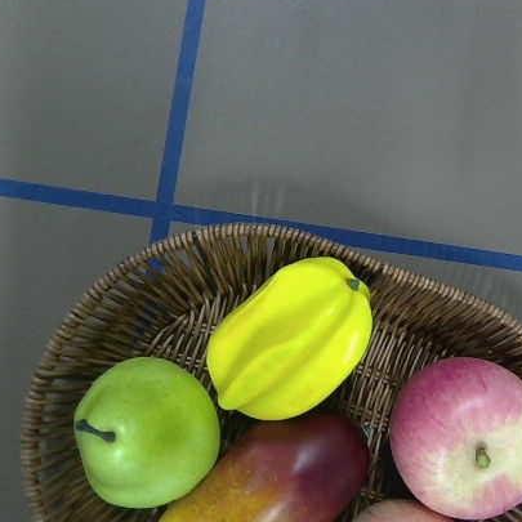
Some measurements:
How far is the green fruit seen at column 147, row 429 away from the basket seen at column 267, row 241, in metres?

0.110 m

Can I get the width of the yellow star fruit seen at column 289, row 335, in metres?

0.063 m

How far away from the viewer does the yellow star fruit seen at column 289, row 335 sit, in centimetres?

28.9 cm

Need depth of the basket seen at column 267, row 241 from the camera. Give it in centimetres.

32.6 cm

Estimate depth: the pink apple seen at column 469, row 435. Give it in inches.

11.5 in

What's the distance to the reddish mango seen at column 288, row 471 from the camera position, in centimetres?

30.3 cm

